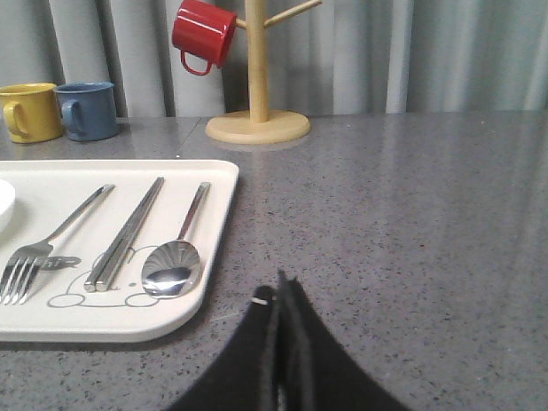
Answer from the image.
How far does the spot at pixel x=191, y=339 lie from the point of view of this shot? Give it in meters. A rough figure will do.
0.24 m
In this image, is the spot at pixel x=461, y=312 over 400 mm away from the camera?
no
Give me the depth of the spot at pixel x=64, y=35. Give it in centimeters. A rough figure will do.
65 cm
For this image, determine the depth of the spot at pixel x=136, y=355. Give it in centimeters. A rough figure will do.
23 cm
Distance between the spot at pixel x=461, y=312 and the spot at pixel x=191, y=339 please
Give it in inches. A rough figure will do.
6 in
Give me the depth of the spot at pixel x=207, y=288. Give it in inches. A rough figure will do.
11 in
